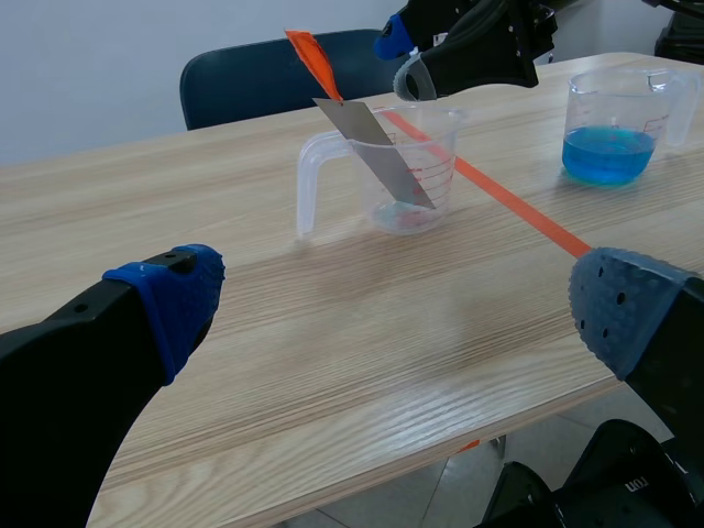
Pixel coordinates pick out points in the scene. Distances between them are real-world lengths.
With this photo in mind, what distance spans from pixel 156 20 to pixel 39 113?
37.3 cm

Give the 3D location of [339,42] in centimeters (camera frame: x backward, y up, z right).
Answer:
(-79.4, 42.4, -3.0)

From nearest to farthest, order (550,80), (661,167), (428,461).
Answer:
(428,461)
(661,167)
(550,80)

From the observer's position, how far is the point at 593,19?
1.628m

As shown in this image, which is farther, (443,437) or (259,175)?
(259,175)

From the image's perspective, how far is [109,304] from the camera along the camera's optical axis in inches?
2.99

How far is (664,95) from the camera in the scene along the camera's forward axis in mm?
365

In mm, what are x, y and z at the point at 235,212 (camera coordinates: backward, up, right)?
(-436, 60, -121)

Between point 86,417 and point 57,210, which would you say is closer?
point 86,417

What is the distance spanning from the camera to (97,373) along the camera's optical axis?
0.239 feet

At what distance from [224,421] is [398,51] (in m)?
0.302

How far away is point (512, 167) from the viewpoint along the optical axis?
0.467 meters

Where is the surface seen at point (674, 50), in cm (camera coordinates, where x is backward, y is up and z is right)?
(-163.9, 84.9, 122.0)

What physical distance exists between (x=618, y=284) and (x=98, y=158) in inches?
26.44

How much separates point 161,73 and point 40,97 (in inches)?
11.34

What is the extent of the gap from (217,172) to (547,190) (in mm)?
374

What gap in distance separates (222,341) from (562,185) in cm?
34.9

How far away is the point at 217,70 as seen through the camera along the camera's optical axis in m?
0.754

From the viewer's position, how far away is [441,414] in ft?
0.755

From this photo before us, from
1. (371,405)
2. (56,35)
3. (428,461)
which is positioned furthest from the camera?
(56,35)

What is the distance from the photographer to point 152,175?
53.2cm

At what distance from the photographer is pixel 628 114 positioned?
1.227ft

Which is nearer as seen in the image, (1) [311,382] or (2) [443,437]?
(2) [443,437]
